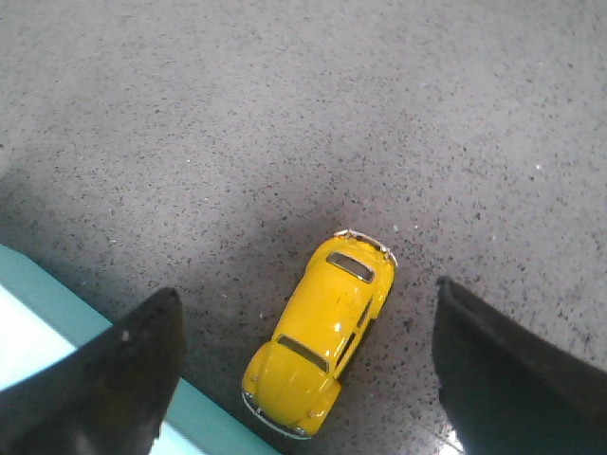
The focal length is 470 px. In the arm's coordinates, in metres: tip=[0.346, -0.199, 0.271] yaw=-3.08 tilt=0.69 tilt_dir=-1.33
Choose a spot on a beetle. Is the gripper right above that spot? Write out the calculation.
Beetle: pixel (322, 332)
Spot straight below the gripper: (328, 352)
Gap right in the image ≈ -0.003 m
Gap up in the image ≈ 0.009 m
Image right, in the arm's axes = (cos(yaw), sin(yaw)) = (cos(-3.08), sin(-3.08)) = (-0.998, -0.062)
Image up, in the arm's axes = (-sin(yaw), cos(yaw)) = (0.062, -0.998)
Move = gap right * image right + gap up * image up = -0.003 * (-0.998, -0.062) + 0.009 * (0.062, -0.998) = (0.004, -0.009) m
New position = tip + move = (0.346, -0.199) + (0.004, -0.009) = (0.350, -0.208) m
Distance to move = sqrt(0.004^2 + (-0.009)^2) = 0.010 m
Lined up (within 0.02 m)? 0.010 < 0.02, so yes
